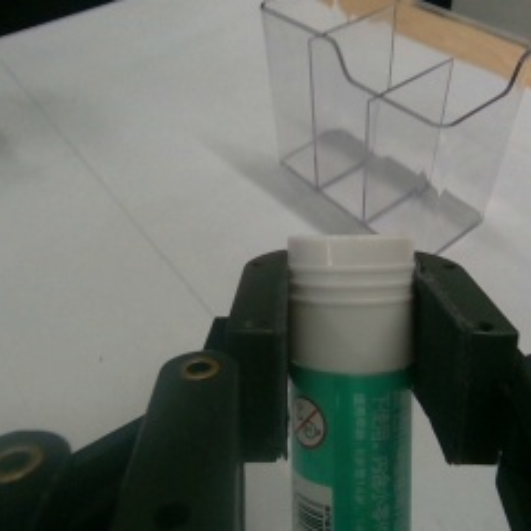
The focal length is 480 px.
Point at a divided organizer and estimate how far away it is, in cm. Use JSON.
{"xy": [410, 153], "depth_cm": 22.0}
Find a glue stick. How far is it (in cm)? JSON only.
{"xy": [350, 271], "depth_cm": 9.0}
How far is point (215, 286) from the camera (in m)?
0.257
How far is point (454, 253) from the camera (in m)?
0.265
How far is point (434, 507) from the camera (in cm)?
18.1
